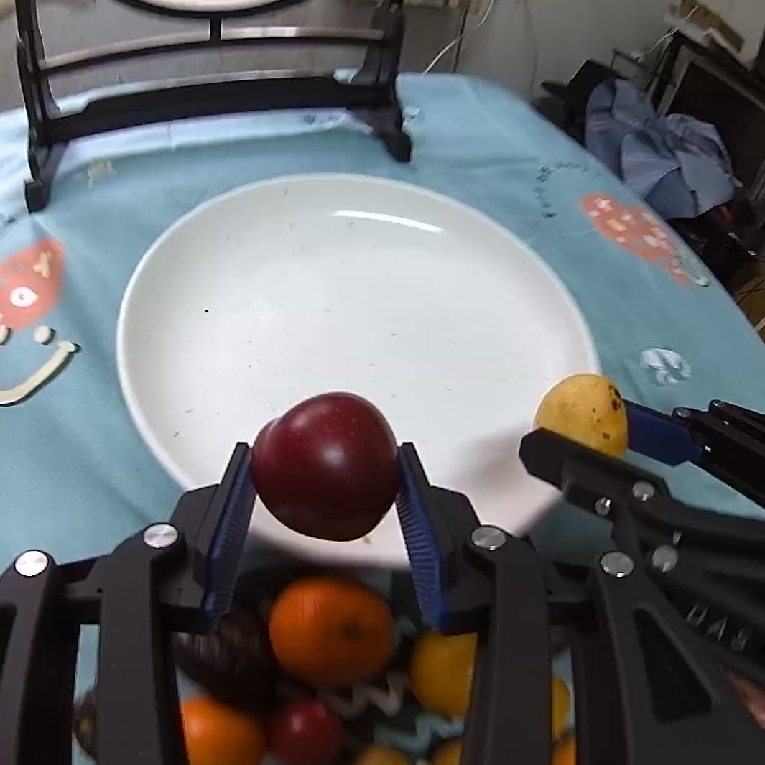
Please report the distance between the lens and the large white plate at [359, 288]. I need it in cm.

About 26.9 cm.

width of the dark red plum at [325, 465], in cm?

About 3.7 cm.

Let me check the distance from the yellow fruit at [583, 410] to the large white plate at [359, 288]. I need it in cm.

About 16.4 cm.

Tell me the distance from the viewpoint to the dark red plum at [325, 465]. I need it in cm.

About 9.7 cm.

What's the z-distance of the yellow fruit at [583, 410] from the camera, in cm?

About 12.8 cm.

